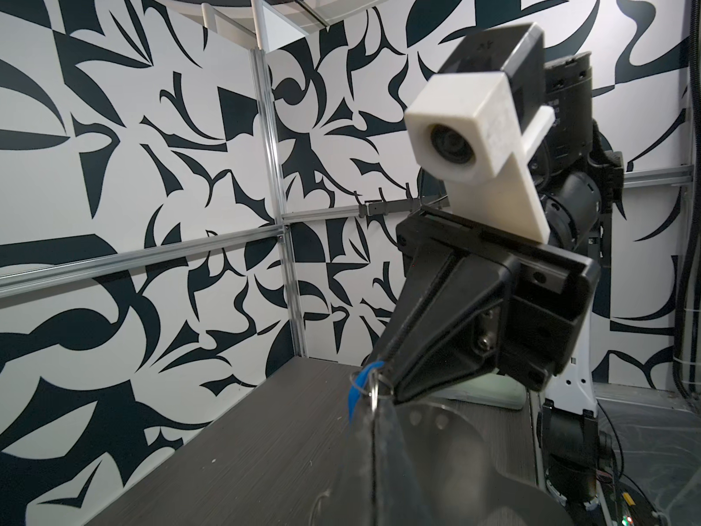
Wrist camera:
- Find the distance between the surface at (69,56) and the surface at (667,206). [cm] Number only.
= 117
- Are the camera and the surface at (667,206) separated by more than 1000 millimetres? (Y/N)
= N
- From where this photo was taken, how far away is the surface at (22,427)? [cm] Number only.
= 53
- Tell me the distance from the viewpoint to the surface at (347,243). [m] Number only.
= 0.92
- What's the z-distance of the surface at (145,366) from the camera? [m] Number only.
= 0.68
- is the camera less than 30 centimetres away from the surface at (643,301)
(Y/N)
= N
